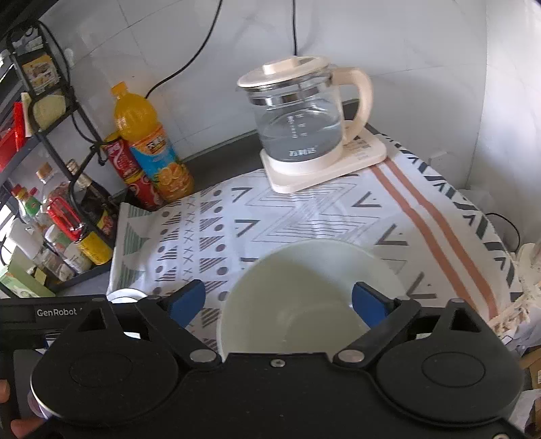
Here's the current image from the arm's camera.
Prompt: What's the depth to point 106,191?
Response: about 46.5 cm

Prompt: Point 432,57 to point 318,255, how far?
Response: about 66.1 cm

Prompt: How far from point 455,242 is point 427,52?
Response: about 53.7 cm

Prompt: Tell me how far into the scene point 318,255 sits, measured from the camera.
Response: about 23.2 cm

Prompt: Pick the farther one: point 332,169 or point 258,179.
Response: point 258,179

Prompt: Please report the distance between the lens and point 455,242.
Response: about 28.3 cm

